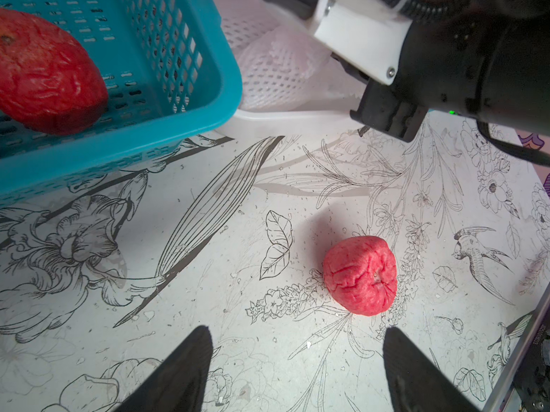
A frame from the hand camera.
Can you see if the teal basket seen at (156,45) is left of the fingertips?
Yep.
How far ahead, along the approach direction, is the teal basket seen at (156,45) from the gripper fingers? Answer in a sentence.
The gripper's remaining advance to be level with the teal basket seen at (156,45) is 174 millimeters.
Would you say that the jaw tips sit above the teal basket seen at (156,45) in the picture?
Nope.
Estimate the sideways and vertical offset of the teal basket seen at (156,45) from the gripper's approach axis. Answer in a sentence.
In the end effector's frame, pointing the fingers straight at the teal basket seen at (156,45) calls for a shift of 121 millimeters left and 111 millimeters up.
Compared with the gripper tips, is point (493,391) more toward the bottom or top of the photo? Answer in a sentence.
Point (493,391) is closer to the bottom edge than the gripper tips.
